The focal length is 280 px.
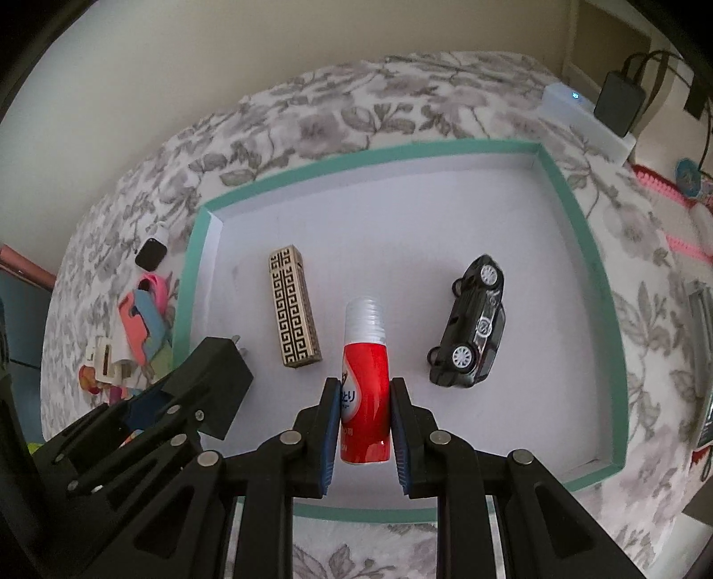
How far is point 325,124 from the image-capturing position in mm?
225

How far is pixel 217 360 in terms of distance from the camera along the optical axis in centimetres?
13.4

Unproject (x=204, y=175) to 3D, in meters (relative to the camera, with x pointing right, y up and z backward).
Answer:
(-0.192, 0.170, -0.265)

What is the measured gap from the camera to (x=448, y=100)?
8.23 inches

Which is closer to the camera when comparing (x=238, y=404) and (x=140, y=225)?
(x=238, y=404)

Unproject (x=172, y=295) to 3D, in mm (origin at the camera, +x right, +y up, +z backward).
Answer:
(-184, 18, -221)

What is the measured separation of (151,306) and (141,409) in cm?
12.5

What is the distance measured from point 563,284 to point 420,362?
108mm

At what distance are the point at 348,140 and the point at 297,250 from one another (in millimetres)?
128

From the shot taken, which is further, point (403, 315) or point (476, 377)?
point (403, 315)

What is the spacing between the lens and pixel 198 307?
193 millimetres

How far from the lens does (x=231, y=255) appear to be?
8.20 inches

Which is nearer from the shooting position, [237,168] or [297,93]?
[237,168]

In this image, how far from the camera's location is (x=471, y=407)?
0.139m

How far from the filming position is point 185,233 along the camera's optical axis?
24.0cm

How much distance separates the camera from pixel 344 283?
0.176 m

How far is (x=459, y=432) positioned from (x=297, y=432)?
9.9 centimetres

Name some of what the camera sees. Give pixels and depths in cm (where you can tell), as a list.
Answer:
- red bottle (366, 379): 10.7 cm
- white box (584, 118)
